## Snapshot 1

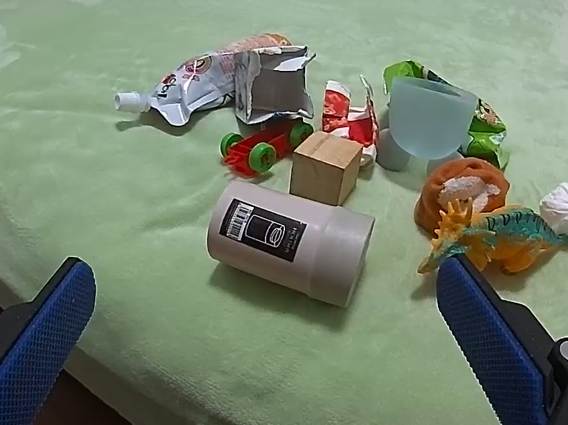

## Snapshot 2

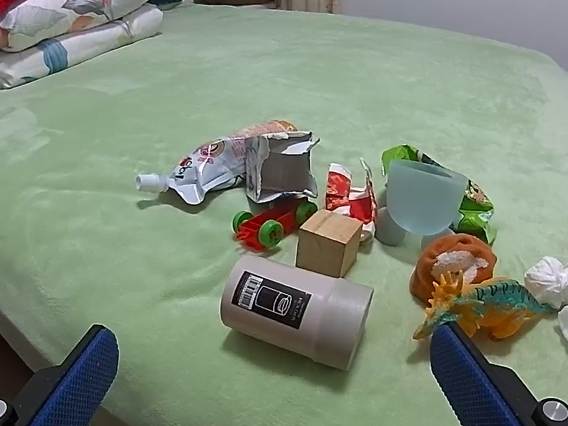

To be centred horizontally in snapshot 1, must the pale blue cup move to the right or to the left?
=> left
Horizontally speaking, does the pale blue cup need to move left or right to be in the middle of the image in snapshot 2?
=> left
